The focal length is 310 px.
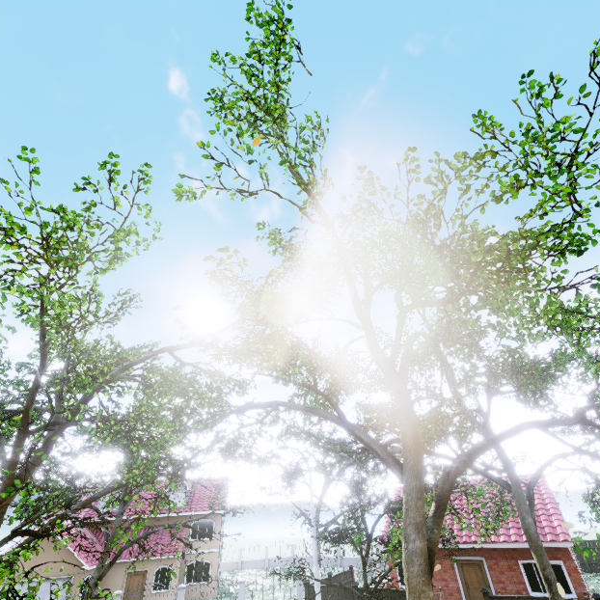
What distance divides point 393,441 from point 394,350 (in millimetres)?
2317

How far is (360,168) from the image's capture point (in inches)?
278

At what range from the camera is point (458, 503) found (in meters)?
21.0

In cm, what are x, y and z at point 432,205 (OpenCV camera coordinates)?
(276, -196, 643)

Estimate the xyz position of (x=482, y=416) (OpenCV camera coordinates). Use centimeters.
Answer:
(888, 564, 1494)

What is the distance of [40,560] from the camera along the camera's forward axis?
21643 mm

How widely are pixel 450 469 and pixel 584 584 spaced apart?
1773 cm

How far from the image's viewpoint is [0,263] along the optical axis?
6.79 m

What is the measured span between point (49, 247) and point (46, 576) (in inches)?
1080

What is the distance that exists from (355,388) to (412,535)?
41.0ft

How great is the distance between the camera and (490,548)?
57.3 ft

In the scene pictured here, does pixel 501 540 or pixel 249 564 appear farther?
pixel 249 564

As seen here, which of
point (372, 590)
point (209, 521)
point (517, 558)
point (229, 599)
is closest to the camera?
point (372, 590)

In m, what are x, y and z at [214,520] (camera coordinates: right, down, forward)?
(-8.10, 20.99, 29.33)

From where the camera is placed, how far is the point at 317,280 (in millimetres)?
10838

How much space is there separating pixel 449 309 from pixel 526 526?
35.7ft

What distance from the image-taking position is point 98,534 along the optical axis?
27.1m

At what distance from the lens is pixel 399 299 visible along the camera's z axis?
7.57 m

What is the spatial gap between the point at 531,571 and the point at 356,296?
19205 millimetres

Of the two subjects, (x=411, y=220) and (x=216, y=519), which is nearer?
(x=411, y=220)

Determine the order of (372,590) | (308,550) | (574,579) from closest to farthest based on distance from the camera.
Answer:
(372,590)
(574,579)
(308,550)

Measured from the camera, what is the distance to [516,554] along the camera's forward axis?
55.1ft

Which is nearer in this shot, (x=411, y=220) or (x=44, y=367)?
(x=411, y=220)
